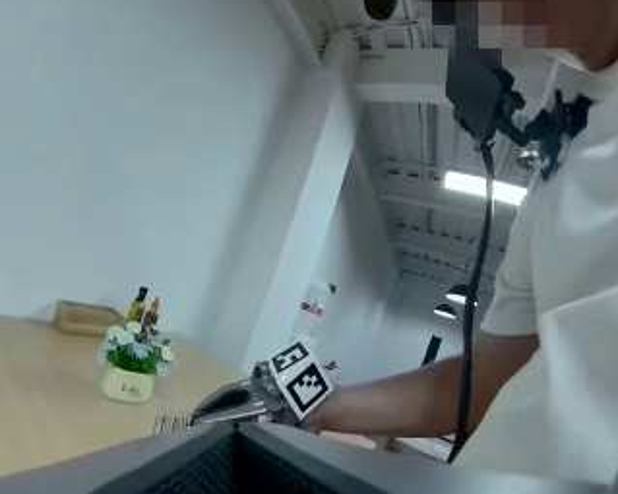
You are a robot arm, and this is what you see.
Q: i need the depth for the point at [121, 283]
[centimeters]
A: 95.7cm
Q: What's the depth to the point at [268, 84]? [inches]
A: 58.2in
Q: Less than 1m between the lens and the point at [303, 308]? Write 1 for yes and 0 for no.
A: 0
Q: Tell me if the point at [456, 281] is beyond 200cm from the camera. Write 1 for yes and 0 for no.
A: 1
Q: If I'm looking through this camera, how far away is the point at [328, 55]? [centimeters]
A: 176.4cm
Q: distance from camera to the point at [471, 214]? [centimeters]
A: 333.5cm
